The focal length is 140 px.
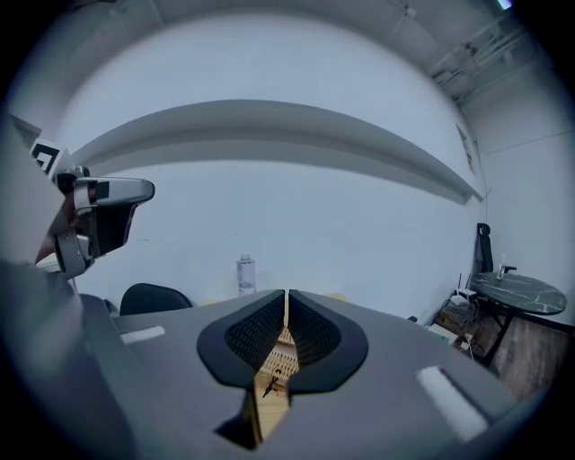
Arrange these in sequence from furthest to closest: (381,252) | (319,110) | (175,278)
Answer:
1. (381,252)
2. (175,278)
3. (319,110)

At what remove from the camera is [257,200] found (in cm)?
52.0

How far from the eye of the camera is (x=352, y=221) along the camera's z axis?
58.8 centimetres

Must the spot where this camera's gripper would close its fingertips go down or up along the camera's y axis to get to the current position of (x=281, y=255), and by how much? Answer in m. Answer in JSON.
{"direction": "down", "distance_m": 0.067}

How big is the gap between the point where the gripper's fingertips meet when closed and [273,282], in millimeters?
453

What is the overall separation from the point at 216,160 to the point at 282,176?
0.945 ft

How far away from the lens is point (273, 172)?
531 mm

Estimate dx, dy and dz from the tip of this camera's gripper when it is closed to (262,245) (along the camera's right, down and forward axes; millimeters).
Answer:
(-92, 26, 413)

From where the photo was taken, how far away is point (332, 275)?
56.4 cm

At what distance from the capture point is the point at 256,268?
0.512 metres

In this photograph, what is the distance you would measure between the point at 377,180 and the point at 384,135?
9.03 inches

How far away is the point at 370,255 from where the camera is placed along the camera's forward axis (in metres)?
0.602

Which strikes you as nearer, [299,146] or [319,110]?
[319,110]

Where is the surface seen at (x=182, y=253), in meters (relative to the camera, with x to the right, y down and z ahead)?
(-0.428, 0.115, 0.463)

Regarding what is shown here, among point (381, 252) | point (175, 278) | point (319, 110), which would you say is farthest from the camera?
point (381, 252)

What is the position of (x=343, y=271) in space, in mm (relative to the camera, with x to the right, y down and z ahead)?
(252, 211, 574)

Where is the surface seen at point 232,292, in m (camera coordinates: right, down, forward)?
(-0.226, 0.271, 0.493)

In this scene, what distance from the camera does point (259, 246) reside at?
1.695ft

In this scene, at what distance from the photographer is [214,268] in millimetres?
485

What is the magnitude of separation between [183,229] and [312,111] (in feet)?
2.203

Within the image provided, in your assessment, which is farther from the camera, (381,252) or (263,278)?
(381,252)

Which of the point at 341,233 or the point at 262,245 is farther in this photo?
the point at 341,233

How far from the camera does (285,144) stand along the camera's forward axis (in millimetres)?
538

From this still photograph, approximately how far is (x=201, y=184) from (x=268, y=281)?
0.477 m

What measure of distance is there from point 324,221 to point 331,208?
0.216 ft

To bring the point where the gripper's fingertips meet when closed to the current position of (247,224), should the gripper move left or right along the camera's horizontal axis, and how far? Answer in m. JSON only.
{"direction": "left", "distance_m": 0.151}

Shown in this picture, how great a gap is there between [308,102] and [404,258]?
3.030 ft
